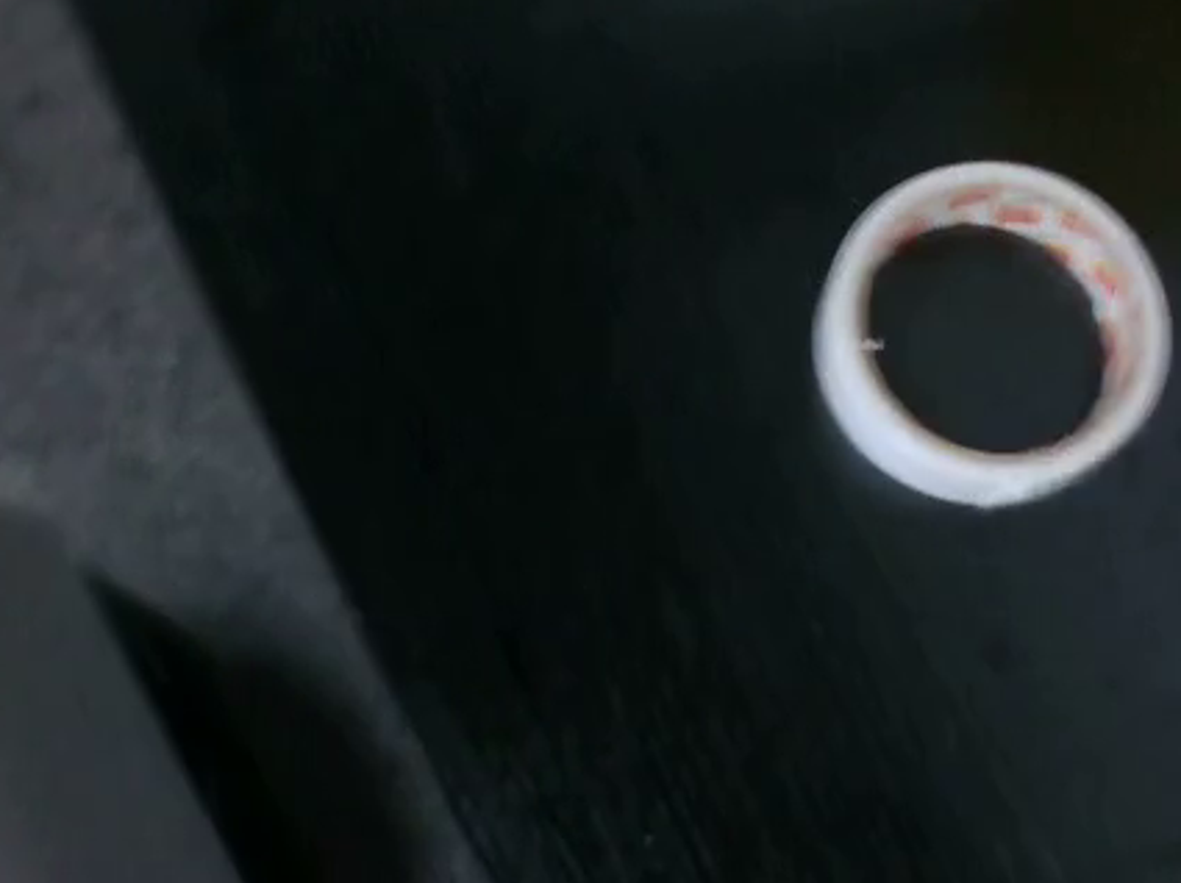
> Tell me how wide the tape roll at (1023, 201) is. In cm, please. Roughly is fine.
10 cm
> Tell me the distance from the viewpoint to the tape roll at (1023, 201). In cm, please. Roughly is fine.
48 cm
